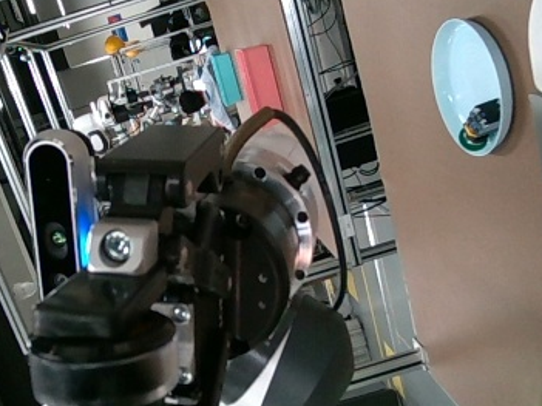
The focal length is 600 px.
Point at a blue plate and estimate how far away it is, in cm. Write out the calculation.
Position in the image: (471, 74)
Edges: (461, 20), (484, 154)
Span in pixels = √((484 − 461)² + (154 − 20)²) = 136 px
True span ≈ 17.4 cm
Distance = focal length × true span ÷ span in pixels = 600 × 17.4 ÷ 136 = 76.8 cm
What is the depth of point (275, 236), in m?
0.297
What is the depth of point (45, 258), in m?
0.253
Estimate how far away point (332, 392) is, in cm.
38.4
